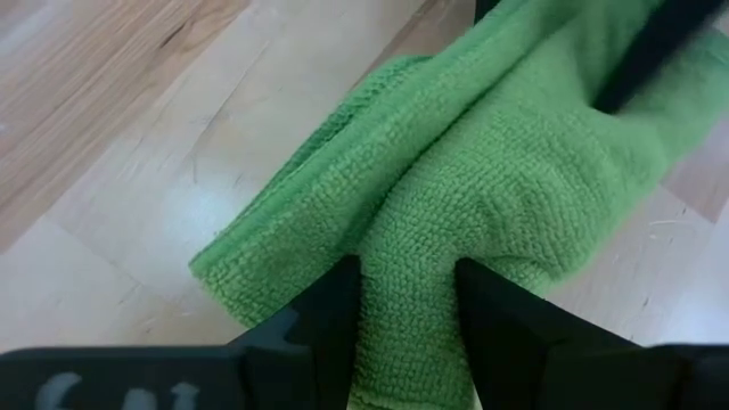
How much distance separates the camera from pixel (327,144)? I'd say 0.10 m.
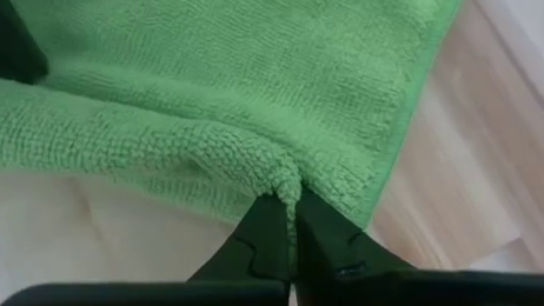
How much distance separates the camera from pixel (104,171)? I'd say 0.11 m.
